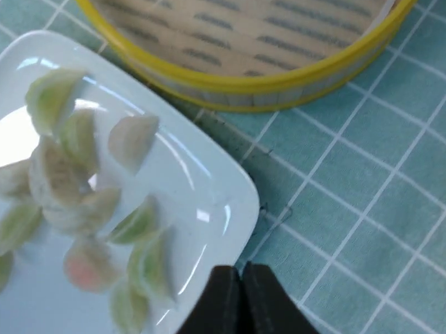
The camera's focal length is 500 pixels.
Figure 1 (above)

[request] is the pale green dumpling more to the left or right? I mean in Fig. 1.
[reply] left
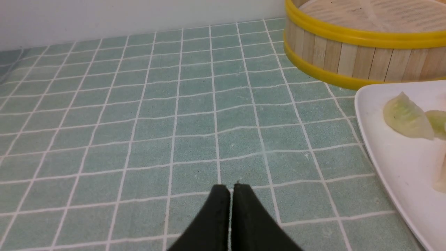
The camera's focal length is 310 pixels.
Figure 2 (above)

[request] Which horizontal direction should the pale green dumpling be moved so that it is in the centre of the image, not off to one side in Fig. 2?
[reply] left
